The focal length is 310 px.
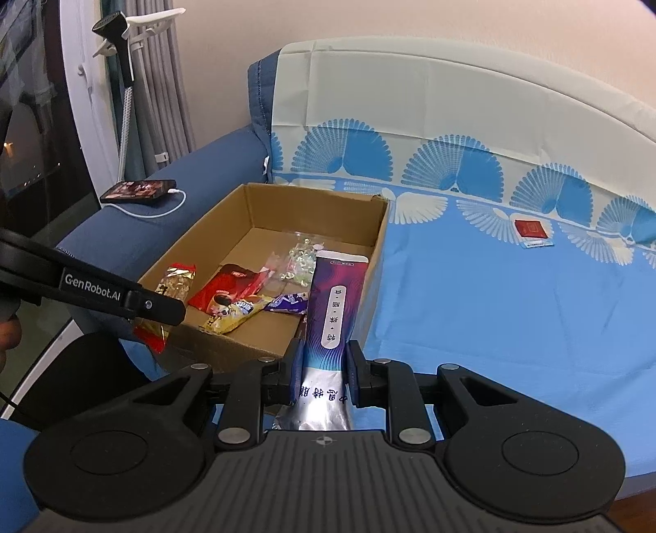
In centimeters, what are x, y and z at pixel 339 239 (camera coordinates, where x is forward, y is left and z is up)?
(58.3, -2.6, 6.7)

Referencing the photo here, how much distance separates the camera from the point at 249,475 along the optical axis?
0.045 metres

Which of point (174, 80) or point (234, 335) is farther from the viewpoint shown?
point (174, 80)

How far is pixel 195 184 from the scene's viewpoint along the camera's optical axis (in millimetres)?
573

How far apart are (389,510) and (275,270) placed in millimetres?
489

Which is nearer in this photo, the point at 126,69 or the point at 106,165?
the point at 126,69

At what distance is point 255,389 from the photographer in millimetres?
77

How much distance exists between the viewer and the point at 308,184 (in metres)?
0.820

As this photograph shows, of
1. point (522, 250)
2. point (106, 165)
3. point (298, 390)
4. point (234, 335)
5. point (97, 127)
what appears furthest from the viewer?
point (106, 165)

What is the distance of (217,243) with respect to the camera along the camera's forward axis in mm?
523

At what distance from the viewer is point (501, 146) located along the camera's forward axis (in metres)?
0.638

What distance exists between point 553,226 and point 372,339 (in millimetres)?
610

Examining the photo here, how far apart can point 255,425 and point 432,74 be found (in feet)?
2.648

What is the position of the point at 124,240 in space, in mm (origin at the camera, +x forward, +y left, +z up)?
(420, 326, 54)

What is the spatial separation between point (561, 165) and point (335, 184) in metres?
0.635

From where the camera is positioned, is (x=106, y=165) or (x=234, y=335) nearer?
(x=234, y=335)

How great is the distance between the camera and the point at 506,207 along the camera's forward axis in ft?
2.305

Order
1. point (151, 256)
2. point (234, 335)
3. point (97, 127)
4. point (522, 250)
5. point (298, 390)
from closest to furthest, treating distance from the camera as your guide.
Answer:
point (298, 390) → point (234, 335) → point (151, 256) → point (522, 250) → point (97, 127)

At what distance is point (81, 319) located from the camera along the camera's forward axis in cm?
39.1

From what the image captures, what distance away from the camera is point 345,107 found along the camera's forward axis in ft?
2.333

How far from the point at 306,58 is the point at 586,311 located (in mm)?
886

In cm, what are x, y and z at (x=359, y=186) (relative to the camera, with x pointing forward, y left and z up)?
(79.3, -9.1, 23.3)

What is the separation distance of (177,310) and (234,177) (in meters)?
0.558
